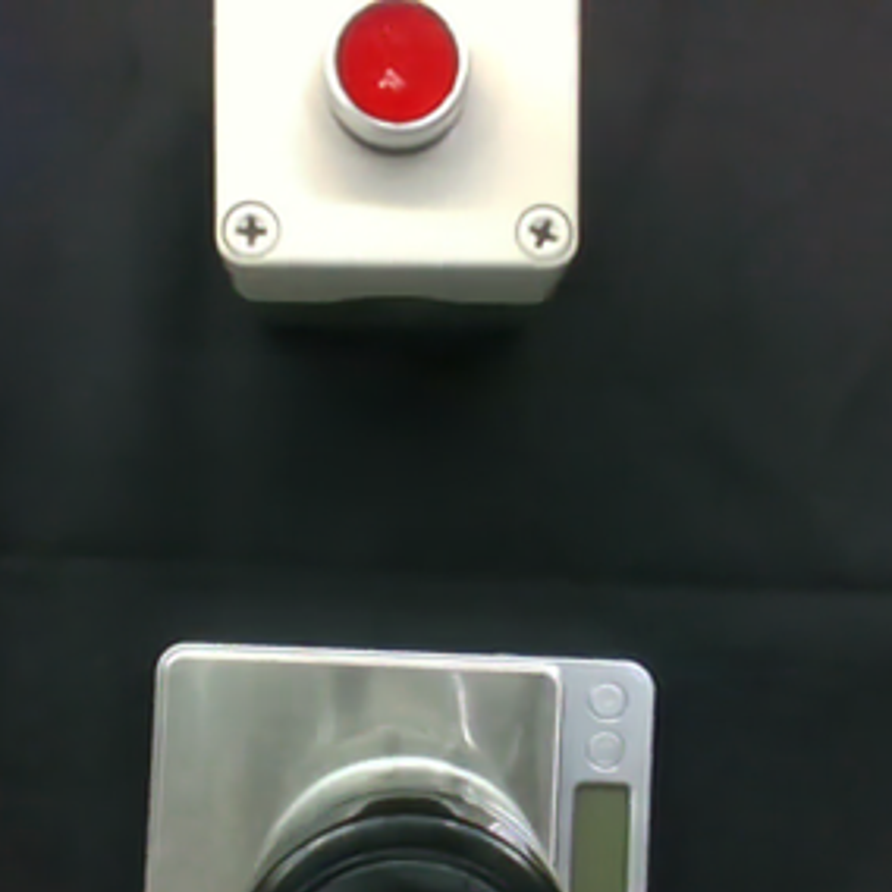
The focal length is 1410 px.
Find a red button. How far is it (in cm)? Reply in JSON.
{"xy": [422, 67], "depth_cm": 27.7}
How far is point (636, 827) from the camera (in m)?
0.366
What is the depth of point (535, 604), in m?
0.374
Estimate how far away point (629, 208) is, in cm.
37.6
